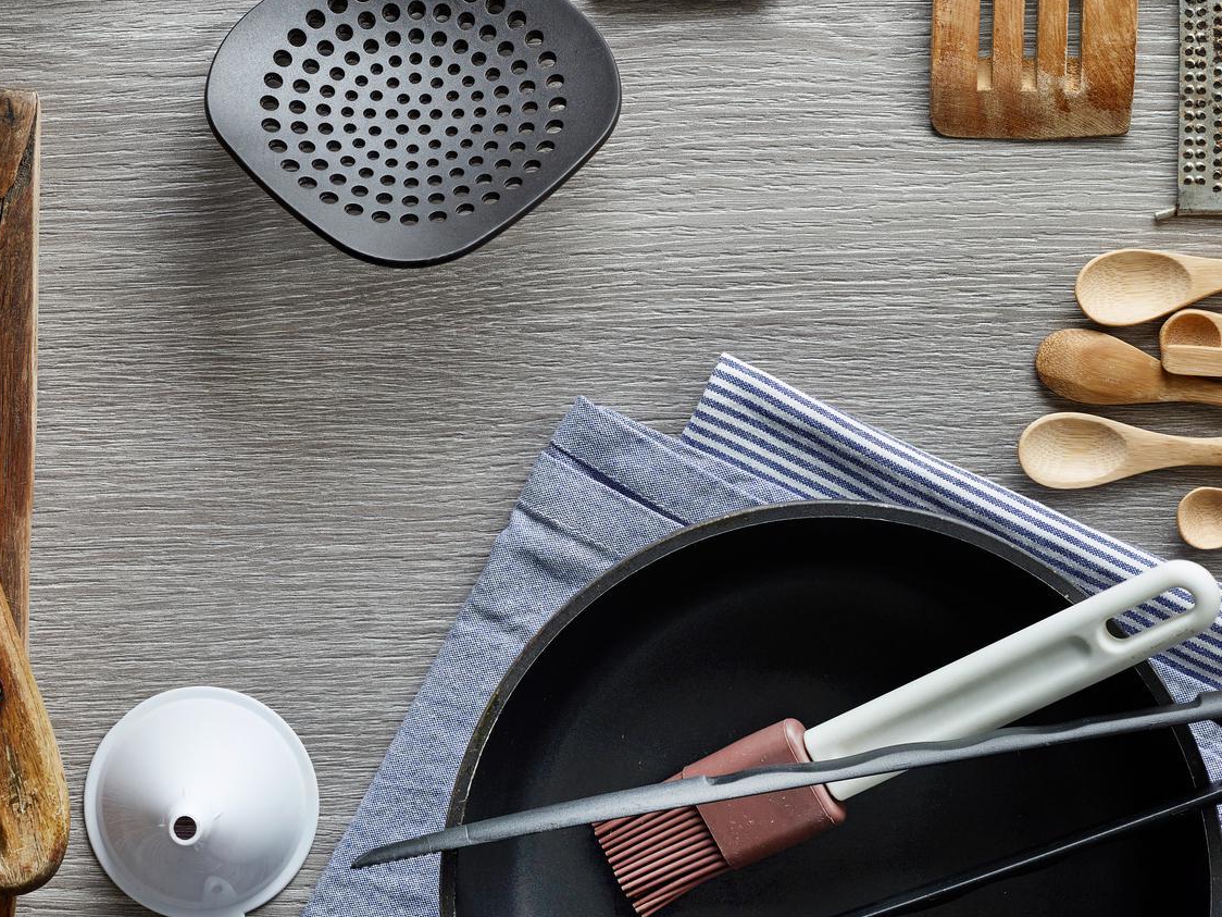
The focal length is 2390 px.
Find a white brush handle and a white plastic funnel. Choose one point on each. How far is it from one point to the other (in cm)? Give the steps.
White brush handle: at (1021, 672), depth ≈ 59.7 cm
White plastic funnel: at (201, 809), depth ≈ 64.1 cm
Difference in the image plane ≈ 21.3 cm
Depth difference = 64.1 − 59.7 = 4.4 cm
Total distance = √(difference in the image plane² + depth difference²) = √(21.3² + 4.4²) = 21.7 cm
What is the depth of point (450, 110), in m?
0.669
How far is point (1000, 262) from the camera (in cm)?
68.6
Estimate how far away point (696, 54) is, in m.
0.684
